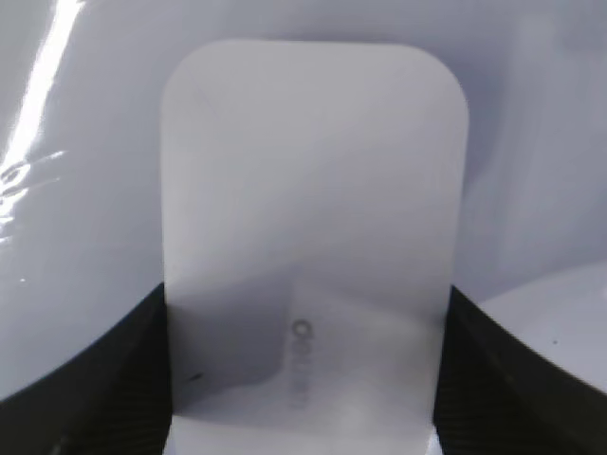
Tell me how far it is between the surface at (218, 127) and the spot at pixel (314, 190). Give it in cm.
I'd say 2.3cm.

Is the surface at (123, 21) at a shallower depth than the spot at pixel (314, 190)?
no

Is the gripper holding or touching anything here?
A smooth, pale object with rounded corners sits between the two dark fingers, which appear to be touching it.

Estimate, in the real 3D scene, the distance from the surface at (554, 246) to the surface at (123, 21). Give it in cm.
It comes to 14.9cm.

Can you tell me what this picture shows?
A blurry close-up shows a smooth, whitish-grey shape with rounded corners between two dark gripper fingers, against a pale, shiny background.

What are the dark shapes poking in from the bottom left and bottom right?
The gripper's fingers

